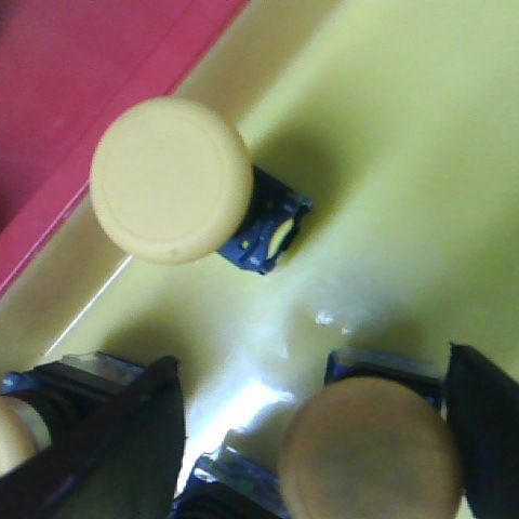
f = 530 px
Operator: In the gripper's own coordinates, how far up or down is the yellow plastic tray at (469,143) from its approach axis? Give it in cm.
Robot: up: 4.0cm
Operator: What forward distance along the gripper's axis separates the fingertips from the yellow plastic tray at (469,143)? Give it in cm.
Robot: 8.8cm
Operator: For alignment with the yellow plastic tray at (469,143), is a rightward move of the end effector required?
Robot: yes
